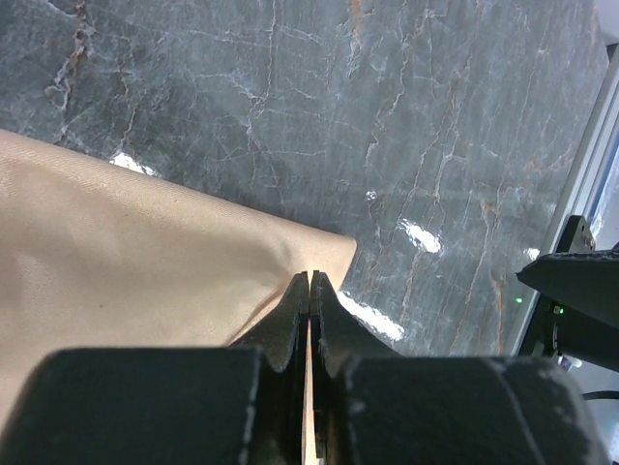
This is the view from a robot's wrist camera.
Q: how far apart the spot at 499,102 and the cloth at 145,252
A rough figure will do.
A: about 25 cm
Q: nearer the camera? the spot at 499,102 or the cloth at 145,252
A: the cloth at 145,252
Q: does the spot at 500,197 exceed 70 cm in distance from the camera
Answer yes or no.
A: no
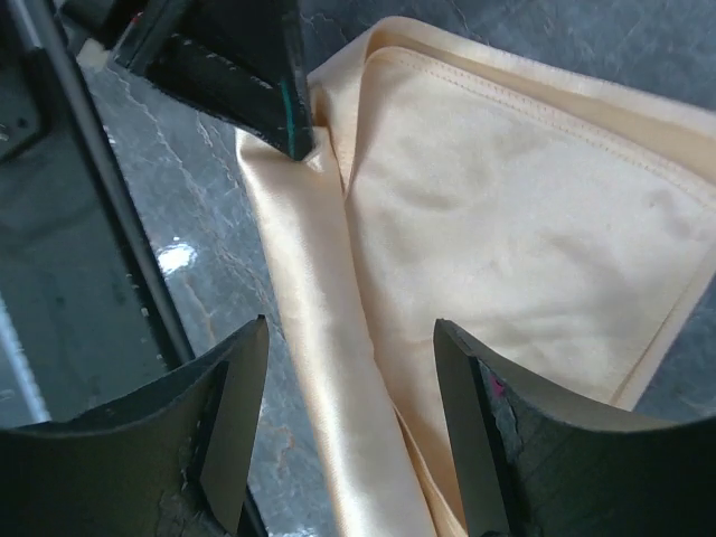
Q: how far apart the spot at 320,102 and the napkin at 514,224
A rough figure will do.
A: about 11 cm
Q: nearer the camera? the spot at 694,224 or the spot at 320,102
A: the spot at 694,224
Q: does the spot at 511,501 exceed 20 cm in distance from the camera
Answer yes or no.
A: no
